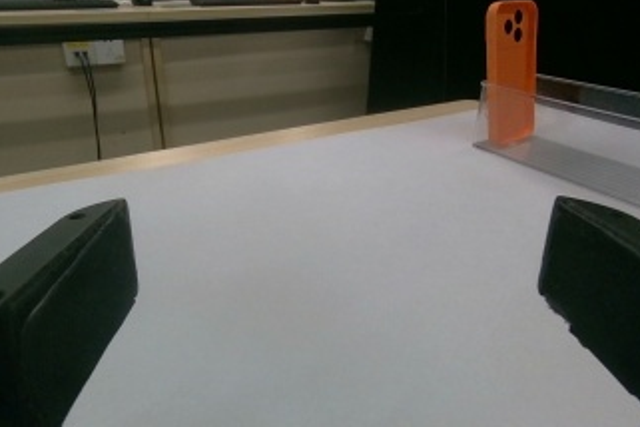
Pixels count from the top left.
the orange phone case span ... 0.148 metres.
